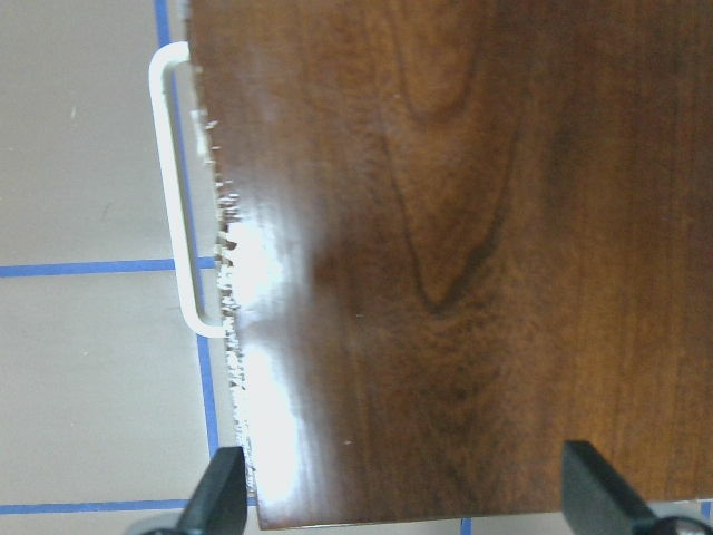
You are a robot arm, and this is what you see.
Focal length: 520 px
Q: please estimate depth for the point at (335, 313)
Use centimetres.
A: Depth: 26.6 cm.
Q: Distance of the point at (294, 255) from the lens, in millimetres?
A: The camera is 259 mm from the point at (294, 255).
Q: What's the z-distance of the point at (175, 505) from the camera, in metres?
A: It's roughly 0.510 m from the lens.
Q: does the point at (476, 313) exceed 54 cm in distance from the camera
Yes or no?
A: no
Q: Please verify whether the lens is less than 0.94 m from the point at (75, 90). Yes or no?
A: yes
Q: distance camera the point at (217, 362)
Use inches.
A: The camera is 18.9 in from the point at (217, 362).
